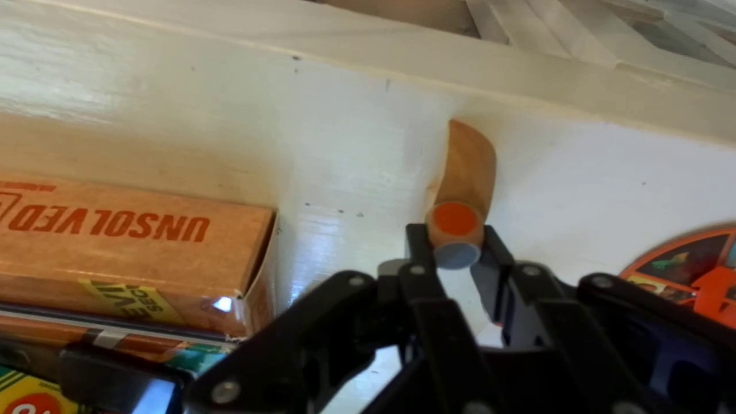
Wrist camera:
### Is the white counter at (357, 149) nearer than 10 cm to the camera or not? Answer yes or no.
no

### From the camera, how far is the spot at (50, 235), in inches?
6.5

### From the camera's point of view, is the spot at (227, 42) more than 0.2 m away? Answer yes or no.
no

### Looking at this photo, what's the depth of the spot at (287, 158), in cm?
18.1

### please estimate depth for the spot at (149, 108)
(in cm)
16.8

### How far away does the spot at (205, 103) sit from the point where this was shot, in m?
0.166

